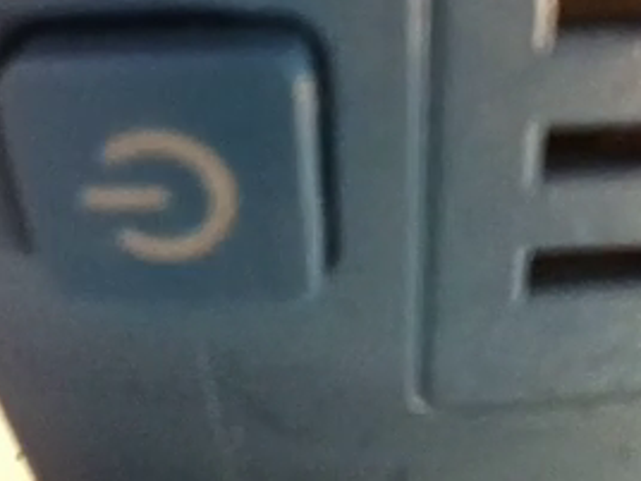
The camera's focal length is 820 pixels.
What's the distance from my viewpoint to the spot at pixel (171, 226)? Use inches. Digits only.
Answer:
1.4
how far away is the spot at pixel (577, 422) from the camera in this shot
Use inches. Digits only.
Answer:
1.6
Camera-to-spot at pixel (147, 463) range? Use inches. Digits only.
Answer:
1.7
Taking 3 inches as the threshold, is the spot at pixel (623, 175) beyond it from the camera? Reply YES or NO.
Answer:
NO.
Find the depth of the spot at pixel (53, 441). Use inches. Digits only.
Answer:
1.7
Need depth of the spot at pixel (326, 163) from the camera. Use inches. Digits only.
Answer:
1.3
